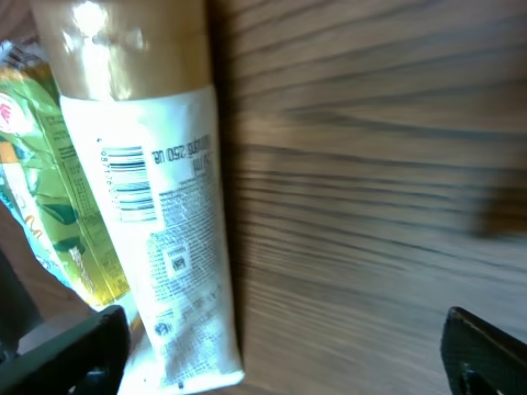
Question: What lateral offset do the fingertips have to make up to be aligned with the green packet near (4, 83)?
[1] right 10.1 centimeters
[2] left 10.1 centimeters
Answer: 2

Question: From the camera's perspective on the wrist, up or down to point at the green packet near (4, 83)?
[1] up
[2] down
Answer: 1

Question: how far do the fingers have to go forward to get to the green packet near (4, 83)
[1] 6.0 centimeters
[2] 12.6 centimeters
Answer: 1

